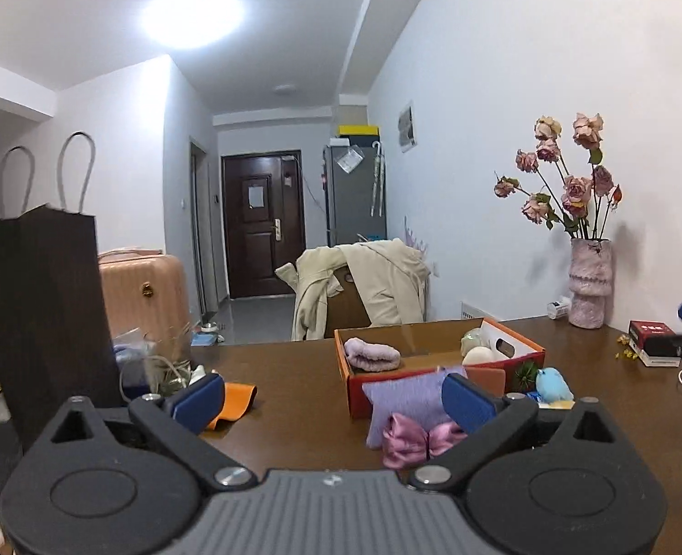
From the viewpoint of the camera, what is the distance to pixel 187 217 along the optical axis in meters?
3.230

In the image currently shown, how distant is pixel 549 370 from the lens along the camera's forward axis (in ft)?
1.328

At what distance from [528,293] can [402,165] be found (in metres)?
1.739

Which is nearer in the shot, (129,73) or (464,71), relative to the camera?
(464,71)

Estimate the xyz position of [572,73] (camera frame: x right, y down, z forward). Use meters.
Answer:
(0.715, -0.638, 0.729)

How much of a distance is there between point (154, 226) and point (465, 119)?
243.3 cm

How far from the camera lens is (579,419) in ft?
0.231

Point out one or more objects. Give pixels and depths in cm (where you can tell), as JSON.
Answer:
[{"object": "brown table", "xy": [290, 427], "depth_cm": 44.4}, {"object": "pink satin bow", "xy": [411, 438], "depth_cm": 34.4}, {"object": "lilac cloth", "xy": [402, 406], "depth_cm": 38.9}, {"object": "orange cloth", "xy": [235, 401], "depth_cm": 48.7}, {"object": "light blue plush toy", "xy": [553, 385], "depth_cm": 37.8}, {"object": "dark paper bag", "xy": [39, 307]}]

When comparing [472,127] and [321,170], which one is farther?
[321,170]

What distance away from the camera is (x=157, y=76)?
7.660 ft

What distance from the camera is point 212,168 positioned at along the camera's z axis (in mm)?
4258

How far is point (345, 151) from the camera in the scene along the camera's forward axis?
310.2 cm

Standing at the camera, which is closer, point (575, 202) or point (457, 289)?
point (575, 202)

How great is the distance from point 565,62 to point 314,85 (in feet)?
11.127

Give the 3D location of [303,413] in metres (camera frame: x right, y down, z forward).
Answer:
(-0.055, 0.203, 0.481)

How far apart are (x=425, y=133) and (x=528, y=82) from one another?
111.0 cm

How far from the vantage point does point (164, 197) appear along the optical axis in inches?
100.86

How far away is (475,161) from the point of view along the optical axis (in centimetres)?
148.1
